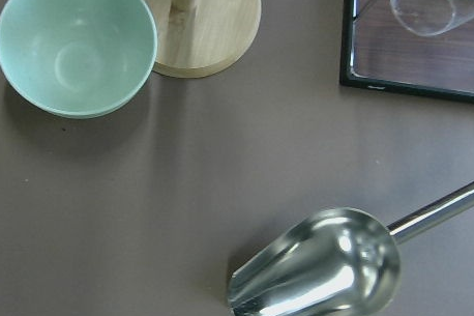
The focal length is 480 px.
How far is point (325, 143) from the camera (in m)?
0.461
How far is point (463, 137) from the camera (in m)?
0.472
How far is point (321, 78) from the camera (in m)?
0.472
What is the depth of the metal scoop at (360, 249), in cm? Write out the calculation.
Physical size ≈ 8.9 cm
Edges: (335, 208), (391, 299)
Size in the image = √((391 - 335)² + (299 - 208)²) = 107 px
Depth = focal length · physical size / size in the image = 480 · 8.9 / 107 = 39.9 cm
